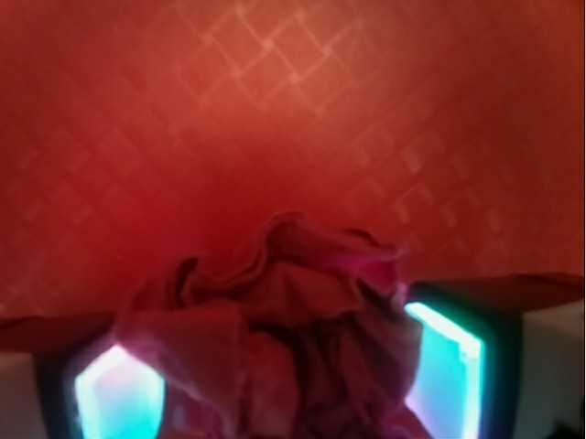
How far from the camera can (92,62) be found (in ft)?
0.20

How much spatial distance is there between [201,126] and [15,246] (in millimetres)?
52

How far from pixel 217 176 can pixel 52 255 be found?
43 mm

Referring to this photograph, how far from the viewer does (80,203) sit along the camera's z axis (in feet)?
0.22

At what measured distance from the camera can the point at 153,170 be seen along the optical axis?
0.218 ft

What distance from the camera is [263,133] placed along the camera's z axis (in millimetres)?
68

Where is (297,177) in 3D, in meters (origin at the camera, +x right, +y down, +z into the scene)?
(0.004, -0.011, 0.070)

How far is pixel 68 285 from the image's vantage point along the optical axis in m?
0.07

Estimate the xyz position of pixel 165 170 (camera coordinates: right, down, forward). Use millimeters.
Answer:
(-25, -12, 67)

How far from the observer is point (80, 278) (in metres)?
0.07

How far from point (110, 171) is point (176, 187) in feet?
0.05

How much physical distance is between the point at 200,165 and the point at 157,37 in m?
0.03

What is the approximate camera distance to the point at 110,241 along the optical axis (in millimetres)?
68

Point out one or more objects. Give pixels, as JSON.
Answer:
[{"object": "red paper", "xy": [284, 338]}]

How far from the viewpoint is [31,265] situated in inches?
2.63
